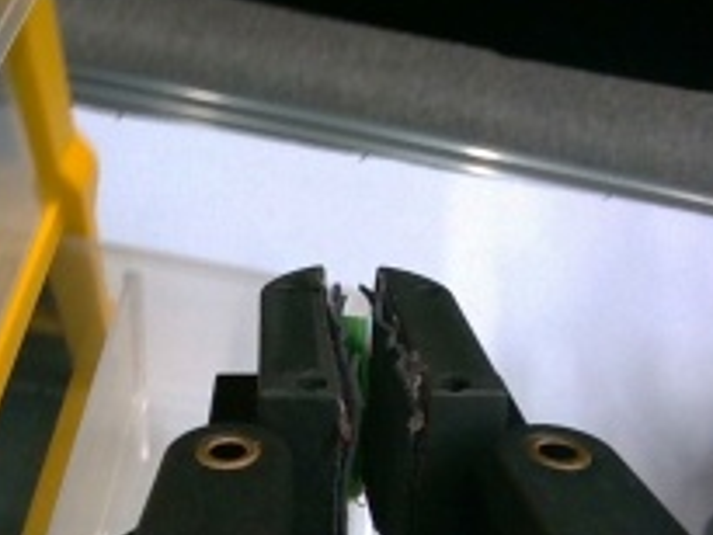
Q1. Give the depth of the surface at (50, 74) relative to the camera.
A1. ~0.168 m

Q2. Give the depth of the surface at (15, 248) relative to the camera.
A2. ~0.178 m

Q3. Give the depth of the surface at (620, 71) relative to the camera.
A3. ~1.387 m

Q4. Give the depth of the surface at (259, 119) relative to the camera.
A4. ~1.269 m

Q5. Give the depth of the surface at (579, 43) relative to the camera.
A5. ~1.340 m

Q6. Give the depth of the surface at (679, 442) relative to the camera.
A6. ~0.329 m

